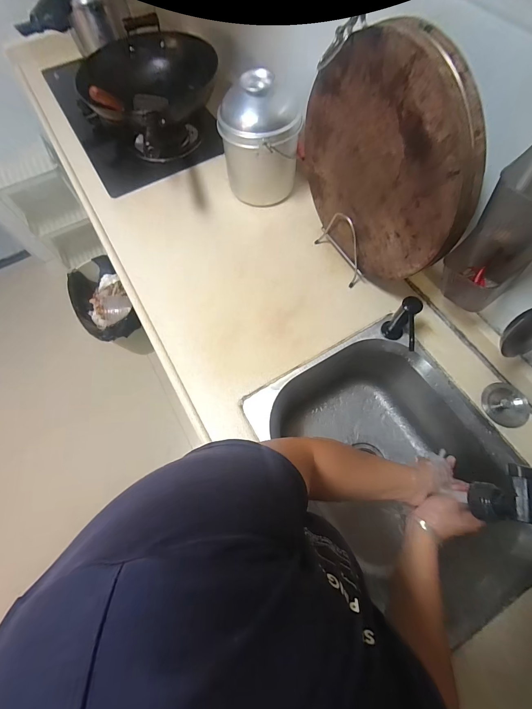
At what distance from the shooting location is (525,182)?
1.388 ft

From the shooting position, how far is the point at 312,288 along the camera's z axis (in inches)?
27.72

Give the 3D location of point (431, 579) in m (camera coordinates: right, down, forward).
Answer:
(0.215, 0.293, 0.387)

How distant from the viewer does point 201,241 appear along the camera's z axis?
0.785m

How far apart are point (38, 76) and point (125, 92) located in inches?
22.12

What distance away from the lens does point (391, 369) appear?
0.772 metres

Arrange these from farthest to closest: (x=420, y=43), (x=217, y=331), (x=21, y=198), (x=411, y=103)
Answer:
1. (x=21, y=198)
2. (x=217, y=331)
3. (x=411, y=103)
4. (x=420, y=43)

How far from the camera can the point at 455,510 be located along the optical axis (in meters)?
0.422

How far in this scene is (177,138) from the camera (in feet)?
2.988

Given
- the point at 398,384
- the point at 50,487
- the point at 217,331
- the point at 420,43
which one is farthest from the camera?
the point at 398,384

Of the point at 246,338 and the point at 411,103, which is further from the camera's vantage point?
the point at 246,338

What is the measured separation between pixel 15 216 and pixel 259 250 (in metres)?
1.447

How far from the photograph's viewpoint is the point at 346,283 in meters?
0.702

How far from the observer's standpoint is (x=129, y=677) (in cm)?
8.7

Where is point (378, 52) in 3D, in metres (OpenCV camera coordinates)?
(0.152, -0.410, 0.403)

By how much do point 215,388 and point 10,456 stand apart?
0.357 m

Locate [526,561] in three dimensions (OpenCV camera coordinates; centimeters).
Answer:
(42.1, 33.5, 48.2)

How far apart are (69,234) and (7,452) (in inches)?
65.42

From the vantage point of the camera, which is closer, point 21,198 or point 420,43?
point 420,43

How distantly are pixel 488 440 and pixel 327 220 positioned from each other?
0.571 metres

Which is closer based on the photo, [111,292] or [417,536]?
[417,536]

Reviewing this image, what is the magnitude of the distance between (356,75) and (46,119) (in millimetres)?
1128

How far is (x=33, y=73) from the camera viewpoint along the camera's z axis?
114.1cm
